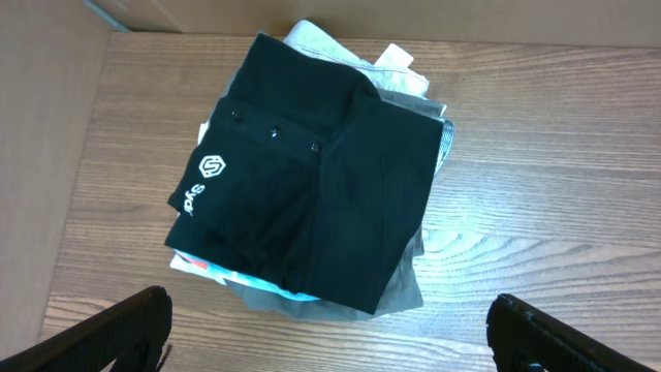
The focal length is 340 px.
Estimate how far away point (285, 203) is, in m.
0.292
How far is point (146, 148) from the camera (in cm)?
45.8
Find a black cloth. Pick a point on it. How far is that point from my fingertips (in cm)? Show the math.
Where the fingertips would meet: at (328, 305), depth ~ 9.5 cm
Black cloth: at (304, 218), depth ~ 28.7 cm
Ahead = object depth - fingertip depth = 28.7 - 9.5 = 19.2 cm
Right of the fingertips ~ -2.3 cm
Down from the fingertips ~ -0.7 cm
Total distance = sqrt(ahead**2 + right**2 + down**2) = sqrt(19.2**2 + (-2.3)**2 + (-0.7)**2) = 19.3 cm
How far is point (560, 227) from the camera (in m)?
0.394
